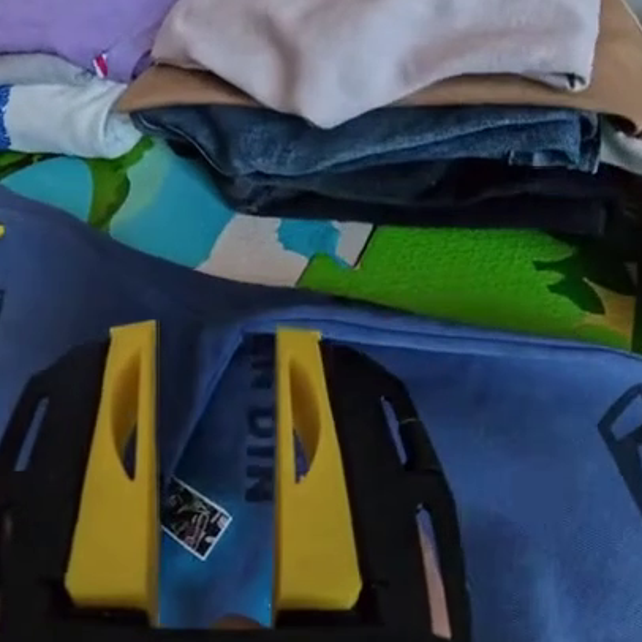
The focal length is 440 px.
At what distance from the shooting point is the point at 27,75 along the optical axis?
0.302 metres

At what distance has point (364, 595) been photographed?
0.205ft

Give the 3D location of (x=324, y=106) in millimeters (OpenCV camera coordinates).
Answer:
(5, -95, 188)

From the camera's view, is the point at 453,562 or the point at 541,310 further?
the point at 541,310

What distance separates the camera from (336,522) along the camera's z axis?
0.232 feet

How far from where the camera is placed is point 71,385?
0.083m

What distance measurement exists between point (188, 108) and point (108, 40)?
0.137m

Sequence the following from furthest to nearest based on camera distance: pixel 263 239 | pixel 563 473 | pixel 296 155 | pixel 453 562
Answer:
pixel 263 239 → pixel 296 155 → pixel 563 473 → pixel 453 562

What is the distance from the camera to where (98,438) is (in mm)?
74

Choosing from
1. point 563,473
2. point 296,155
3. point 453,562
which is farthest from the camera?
point 296,155

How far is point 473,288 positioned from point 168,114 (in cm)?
20.1

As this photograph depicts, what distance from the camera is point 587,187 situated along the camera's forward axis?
0.675 ft

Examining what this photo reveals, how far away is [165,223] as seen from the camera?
28.8cm

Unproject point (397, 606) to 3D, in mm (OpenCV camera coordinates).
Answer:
(14, 42, 60)

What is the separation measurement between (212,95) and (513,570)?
26.6 centimetres

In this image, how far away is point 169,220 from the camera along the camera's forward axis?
0.289m

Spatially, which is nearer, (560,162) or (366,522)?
(366,522)

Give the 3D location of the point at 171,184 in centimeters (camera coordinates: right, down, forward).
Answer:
(-10.7, -10.3, 30.6)

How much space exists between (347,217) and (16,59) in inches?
13.69

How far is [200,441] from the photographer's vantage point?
0.195 metres

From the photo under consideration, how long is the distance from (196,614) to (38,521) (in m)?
0.137

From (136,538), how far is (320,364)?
2.19 inches

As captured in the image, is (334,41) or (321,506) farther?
(334,41)
